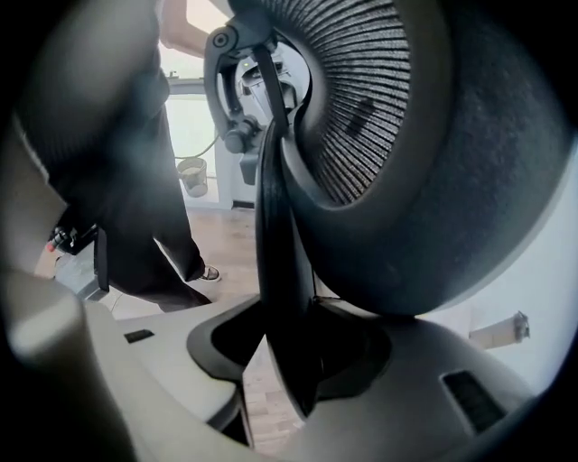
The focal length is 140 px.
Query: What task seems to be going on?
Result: The gripper seems to be holding or handling a large dark rounded object with a ribbed inside, though the exact task isn't clear.
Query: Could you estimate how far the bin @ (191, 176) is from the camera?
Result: 87.0cm
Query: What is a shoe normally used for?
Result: It is worn to cover and protect the foot.
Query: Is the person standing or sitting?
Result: The person at the left appears to be standing.
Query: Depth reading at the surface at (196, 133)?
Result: 89.4cm
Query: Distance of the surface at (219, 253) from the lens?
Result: 96.6cm
